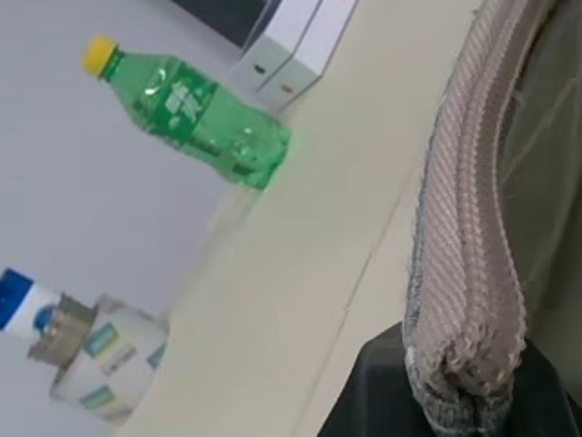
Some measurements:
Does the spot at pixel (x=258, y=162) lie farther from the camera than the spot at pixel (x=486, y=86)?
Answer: yes
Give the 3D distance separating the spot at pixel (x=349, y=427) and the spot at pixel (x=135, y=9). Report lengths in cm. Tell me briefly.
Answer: Roughly 94.9 centimeters.
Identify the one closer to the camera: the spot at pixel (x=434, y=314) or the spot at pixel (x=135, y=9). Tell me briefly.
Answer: The spot at pixel (x=434, y=314) is nearer.
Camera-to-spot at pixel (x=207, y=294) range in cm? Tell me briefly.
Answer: Close to 53.2 centimeters.
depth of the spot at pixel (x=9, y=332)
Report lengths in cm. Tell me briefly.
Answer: Close to 54.0 centimeters.
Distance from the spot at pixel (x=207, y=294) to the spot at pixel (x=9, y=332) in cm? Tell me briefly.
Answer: Roughly 14.6 centimeters in a straight line.
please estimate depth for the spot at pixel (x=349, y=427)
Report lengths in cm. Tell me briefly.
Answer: 6.7 centimeters or so.
